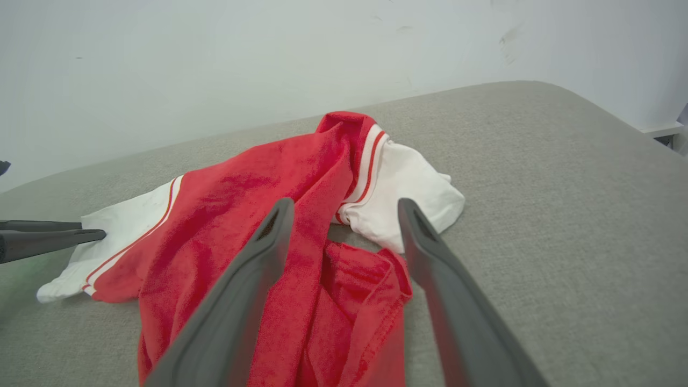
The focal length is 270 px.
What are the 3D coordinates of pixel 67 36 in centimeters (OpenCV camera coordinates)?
(-52.9, -29.8, 47.2)

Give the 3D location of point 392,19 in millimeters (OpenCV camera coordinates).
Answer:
(92, -316, 479)

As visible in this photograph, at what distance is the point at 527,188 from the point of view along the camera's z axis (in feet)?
0.727

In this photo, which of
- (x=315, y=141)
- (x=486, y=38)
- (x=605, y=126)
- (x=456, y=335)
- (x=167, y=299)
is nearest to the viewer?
(x=456, y=335)

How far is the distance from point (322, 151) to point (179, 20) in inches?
18.77

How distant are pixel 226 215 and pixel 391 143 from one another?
137mm

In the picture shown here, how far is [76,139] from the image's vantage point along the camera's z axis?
2.014 feet

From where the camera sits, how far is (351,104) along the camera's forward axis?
22.74 inches

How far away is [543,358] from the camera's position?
13.9 cm

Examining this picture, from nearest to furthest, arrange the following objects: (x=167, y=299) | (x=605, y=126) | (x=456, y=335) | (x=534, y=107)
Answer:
1. (x=456, y=335)
2. (x=167, y=299)
3. (x=605, y=126)
4. (x=534, y=107)

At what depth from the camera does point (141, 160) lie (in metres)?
0.423

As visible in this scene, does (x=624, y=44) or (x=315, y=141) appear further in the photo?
(x=624, y=44)

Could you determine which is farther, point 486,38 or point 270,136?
point 486,38

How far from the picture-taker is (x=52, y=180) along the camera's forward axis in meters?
0.450

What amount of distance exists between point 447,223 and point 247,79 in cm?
50.5

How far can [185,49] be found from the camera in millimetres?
498

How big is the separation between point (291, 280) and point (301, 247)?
0.021 metres

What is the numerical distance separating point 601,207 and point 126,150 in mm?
865

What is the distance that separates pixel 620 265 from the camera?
16.3 cm

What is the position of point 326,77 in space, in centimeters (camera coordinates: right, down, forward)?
(-3.2, -23.4, 54.3)

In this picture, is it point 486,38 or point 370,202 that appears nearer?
point 370,202

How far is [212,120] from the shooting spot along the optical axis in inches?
23.36

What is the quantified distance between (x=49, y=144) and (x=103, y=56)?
325 mm
